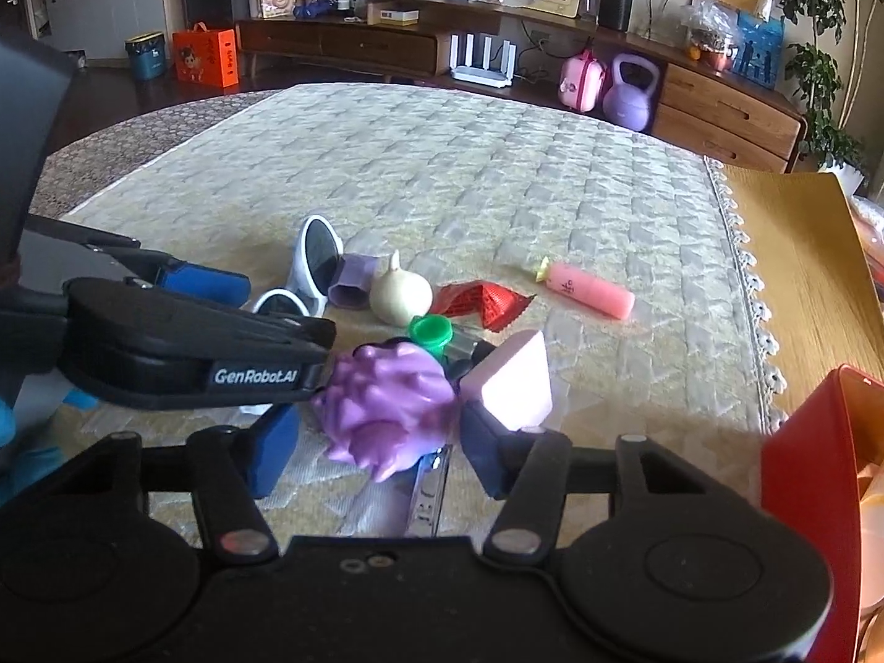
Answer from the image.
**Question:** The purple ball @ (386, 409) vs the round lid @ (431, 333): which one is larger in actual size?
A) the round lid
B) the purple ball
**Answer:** B

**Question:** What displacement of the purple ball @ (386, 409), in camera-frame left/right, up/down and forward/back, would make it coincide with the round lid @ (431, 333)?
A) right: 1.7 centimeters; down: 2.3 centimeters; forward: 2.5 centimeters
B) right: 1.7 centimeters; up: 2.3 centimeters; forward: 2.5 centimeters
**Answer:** B

